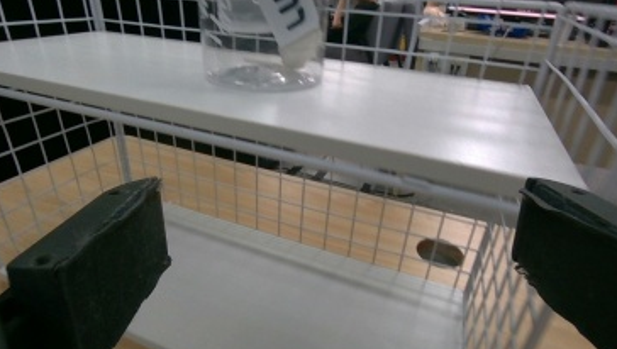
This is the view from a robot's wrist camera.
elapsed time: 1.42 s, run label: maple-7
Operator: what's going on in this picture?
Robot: two dark gripper fingers are in front of a white wire rack with two white shelves, with a see-through container on the upper one and a wooden surface behind it.
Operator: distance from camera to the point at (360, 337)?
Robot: 28.7 centimetres
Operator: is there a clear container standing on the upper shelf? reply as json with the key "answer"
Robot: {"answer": "yes"}
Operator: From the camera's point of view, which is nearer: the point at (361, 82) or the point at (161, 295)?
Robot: the point at (361, 82)
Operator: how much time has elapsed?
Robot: 1.42 s
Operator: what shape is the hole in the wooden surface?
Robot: the hole is round.
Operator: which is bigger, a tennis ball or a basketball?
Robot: a basketball
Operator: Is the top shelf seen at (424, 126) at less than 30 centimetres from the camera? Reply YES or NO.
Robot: YES
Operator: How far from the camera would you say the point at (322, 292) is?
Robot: 32.4 centimetres
